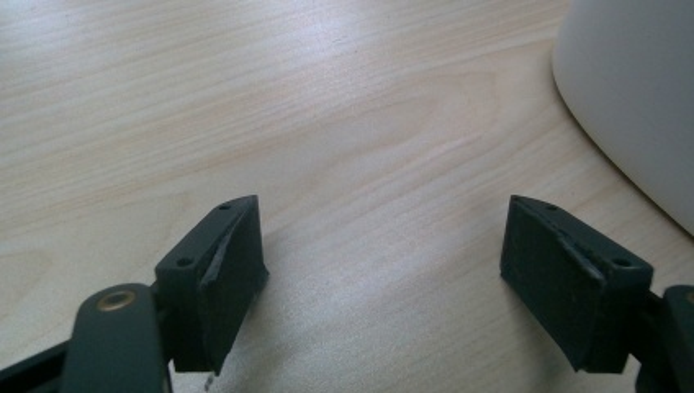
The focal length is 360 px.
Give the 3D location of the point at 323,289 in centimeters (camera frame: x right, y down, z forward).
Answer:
(-0.6, 2.7, 10.3)

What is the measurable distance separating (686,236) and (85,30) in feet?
0.81

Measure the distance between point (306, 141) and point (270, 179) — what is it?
0.78 inches

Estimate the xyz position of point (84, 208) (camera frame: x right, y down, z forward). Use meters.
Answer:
(-0.085, 0.004, 0.115)

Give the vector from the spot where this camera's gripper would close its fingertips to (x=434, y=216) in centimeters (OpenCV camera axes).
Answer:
(1.8, 0.0, 0.3)

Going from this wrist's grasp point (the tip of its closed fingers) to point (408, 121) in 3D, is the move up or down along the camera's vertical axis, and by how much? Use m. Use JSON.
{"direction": "up", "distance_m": 0.035}

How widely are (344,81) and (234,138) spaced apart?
0.164 feet

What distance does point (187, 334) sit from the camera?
0.06m

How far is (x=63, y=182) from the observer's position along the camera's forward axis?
119 mm

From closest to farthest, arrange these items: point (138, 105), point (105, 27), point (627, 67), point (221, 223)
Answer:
point (221, 223), point (627, 67), point (138, 105), point (105, 27)

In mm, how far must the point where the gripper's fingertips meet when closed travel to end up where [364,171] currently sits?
19

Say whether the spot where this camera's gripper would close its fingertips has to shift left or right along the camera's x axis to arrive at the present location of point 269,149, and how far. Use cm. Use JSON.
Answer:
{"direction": "left", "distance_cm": 3.8}

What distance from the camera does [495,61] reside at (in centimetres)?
15.3

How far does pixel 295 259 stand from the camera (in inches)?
4.24

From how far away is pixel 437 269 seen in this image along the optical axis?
107 millimetres

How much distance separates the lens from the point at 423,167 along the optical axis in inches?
4.91

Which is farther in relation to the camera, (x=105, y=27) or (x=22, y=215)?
(x=105, y=27)

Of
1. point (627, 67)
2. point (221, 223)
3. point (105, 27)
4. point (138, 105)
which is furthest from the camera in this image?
point (105, 27)

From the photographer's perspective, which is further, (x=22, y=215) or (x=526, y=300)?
(x=22, y=215)

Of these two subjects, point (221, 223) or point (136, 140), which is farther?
point (136, 140)

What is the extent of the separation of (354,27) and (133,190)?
0.379ft

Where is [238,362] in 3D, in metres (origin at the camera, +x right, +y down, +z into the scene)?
(-0.028, 0.044, 0.093)

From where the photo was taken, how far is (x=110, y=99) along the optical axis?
13.8 centimetres

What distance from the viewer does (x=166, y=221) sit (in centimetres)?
11.3

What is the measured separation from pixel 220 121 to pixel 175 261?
8.1 cm

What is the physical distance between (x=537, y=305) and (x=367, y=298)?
0.143ft

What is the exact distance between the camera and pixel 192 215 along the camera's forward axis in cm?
11.4
